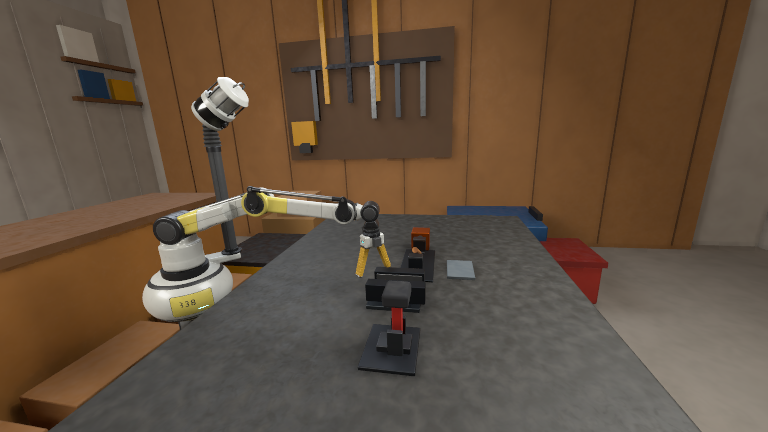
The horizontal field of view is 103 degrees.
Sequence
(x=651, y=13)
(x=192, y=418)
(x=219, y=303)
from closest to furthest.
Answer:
(x=192, y=418), (x=219, y=303), (x=651, y=13)

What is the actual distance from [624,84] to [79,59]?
6.454 metres

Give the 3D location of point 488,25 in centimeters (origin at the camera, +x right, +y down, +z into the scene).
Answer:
(116.5, -212.4, 342.1)

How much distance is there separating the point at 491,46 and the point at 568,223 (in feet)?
7.584

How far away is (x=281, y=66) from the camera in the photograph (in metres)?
3.910

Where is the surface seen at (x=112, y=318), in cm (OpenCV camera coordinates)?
(-168.0, 63.4, 189.8)

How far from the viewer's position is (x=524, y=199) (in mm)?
3846

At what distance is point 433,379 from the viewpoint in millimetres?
812

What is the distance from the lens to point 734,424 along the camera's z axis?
1547mm

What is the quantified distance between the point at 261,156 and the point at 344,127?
1.315 metres

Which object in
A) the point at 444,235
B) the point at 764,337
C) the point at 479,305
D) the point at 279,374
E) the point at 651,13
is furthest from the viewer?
the point at 651,13

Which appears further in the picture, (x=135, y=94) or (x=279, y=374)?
(x=135, y=94)

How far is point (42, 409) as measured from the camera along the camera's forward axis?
4.563ft

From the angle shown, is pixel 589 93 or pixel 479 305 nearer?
pixel 479 305

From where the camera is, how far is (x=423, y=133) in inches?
149.98

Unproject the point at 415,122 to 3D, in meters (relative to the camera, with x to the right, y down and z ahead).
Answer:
(0.389, -1.155, 3.792)

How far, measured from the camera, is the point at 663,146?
134.74 inches

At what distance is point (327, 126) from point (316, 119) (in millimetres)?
162

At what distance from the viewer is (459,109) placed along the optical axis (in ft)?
12.160

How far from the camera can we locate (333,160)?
416.7cm

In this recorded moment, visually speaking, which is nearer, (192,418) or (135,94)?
(192,418)

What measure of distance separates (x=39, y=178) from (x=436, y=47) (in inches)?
189.23

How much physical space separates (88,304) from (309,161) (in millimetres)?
2851
